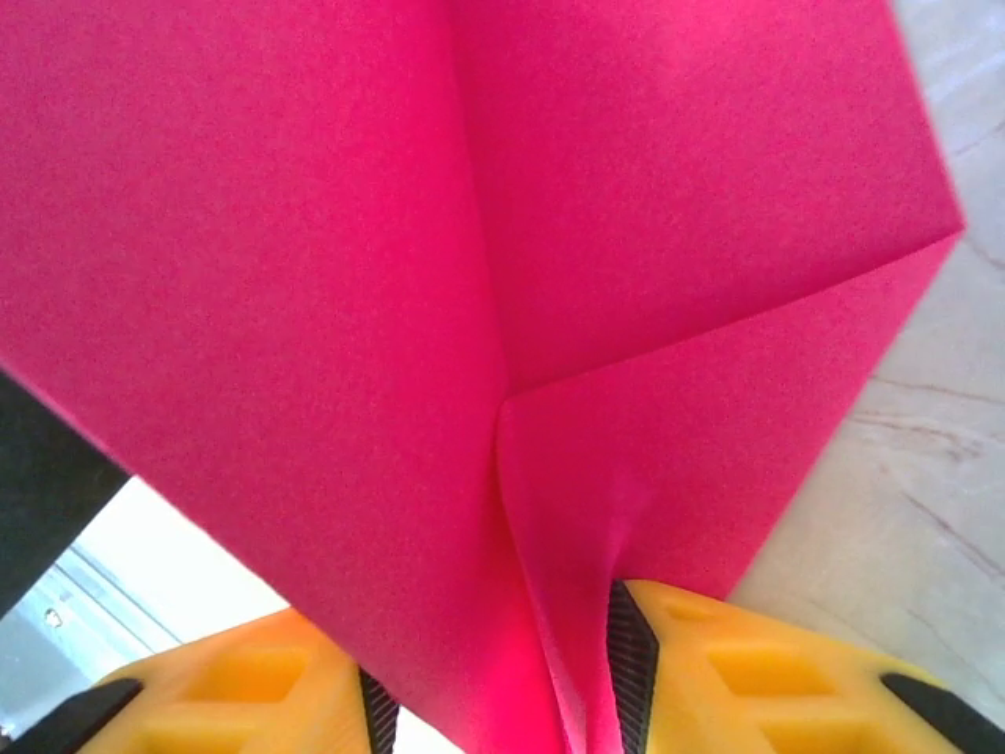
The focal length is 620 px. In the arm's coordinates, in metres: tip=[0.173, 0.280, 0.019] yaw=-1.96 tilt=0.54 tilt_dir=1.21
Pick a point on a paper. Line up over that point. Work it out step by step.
Paper: at (487, 307)
Going straight down, the gripper lands at: (505, 612)
Error right in the picture ≈ -0.005 m
Error up in the picture ≈ 0.047 m
Picture right, in the arm's axes = (cos(yaw), sin(yaw)) = (cos(-1.96), sin(-1.96)) = (-0.379, -0.925)
Picture up, in the arm's axes = (-sin(yaw), cos(yaw)) = (0.925, -0.379)
Move = error right * picture right + error up * picture up = -0.005 * (-0.379, -0.925) + 0.047 * (0.925, -0.379) = (0.045, -0.013) m
Target = tip + move = (0.173, 0.280) + (0.045, -0.013) = (0.218, 0.267) m
Length of the move = sqrt(0.045^2 + (-0.013)^2) = 0.047 m
Lined up to begin with (within 0.02 m)? 0.047 >= 0.02, so no
